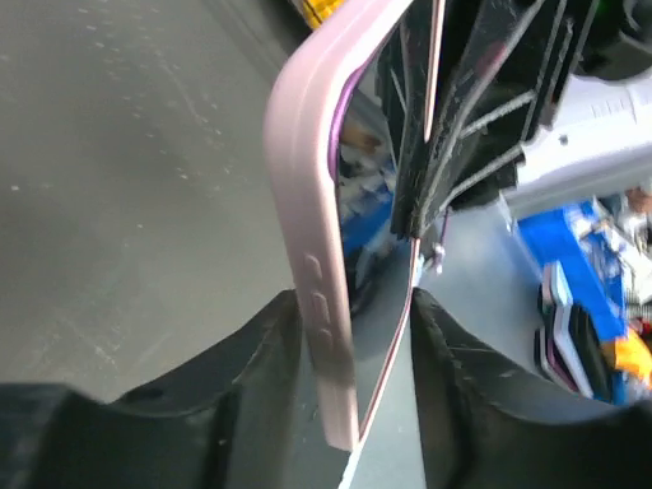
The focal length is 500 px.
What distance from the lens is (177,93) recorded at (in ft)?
1.242

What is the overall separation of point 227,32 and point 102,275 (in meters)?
0.252

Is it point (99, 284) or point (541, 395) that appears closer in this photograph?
point (541, 395)

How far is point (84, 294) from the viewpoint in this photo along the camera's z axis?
11.41 inches

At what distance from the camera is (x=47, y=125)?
0.978ft

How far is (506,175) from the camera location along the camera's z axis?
1.519 feet

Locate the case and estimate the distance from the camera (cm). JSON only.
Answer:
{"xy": [318, 224], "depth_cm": 8.0}

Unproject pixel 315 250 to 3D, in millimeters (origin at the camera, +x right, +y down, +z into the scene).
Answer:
(-2, 1, 86)

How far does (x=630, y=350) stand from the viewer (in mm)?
2879

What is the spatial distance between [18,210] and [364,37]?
262mm

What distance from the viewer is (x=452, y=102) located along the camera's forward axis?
0.498ft

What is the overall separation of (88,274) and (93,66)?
0.140 metres

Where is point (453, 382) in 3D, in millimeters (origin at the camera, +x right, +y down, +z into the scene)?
(21, 22, 79)

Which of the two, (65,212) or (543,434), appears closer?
(543,434)

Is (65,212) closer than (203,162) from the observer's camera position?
Yes

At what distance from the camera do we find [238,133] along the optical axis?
41.9 cm

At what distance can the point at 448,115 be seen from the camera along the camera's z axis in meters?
0.152

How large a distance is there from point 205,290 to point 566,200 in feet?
2.279
